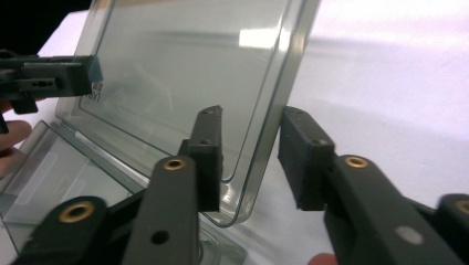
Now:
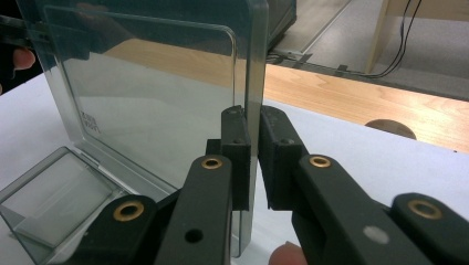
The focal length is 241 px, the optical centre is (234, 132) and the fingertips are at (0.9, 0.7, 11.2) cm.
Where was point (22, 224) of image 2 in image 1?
[11, 212]
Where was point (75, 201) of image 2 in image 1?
[64, 177]
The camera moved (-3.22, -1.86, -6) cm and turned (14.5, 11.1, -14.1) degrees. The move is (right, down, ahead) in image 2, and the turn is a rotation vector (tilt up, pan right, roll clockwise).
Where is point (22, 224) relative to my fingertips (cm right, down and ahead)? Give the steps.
In image 1: (11, 212)
Lens distortion: small
Corrected for the turn = (11, 212) rotated by (-14.5, -11.1, 14.1) degrees = (-161, 230)
Disparity in x = -161 − 22 = -183 px
Pixels from centre = -161 − 234 = -395 px
Depth = (focal length × move right − pixels from centre × move ahead) / disparity = (241 × (-3.22) − (-395) × (-6)) / (-183) = (-776.02 − 2370) / (-183) = -3146.02 / (-183) = 17.2 cm
Right of the camera ≈ -15.2 cm
Down from the camera ≈ 6.7 cm
Offset = (right, down, depth) − fingertips = (-15.2, 6.7, 17.2) − (0.9, 0.7, 11.2) = (-16.1, 6.0, 6.0) cm
Would the fingertips close on that exact spot? no
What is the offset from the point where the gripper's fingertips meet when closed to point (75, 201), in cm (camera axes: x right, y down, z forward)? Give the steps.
In image 1: (64, 177)
Lens distortion: small
Corrected for the turn = (64, 177) rotated by (-14.5, -11.1, 14.1) degrees = (-51, 197)
Disparity in x = -51 − 75 = -126 px
Pixels from centre = -51 − 234 = -285 px
Depth = (focal length × move right − pixels from centre × move ahead) / disparity = (241 × (-3.22) − (-285) × (-6)) / (-126) = (-776.02 − 1710) / (-126) = -2486.02 / (-126) = 19.7 cm
Right of the camera = (x − centre x) × depth / focal length = (75 − 234) × 19.7 / 241 = -13.0 cm
Down from the camera = (y − centre y) × depth / focal length = (201 − 132) × 19.7 / 241 = 5.6 cm
Offset = (right, down, depth) − fingertips = (-13.0, 5.6, 19.7) − (0.9, 0.7, 11.2) = (-13.9, 4.9, 8.5) cm
Would the fingertips close on that exact spot? no
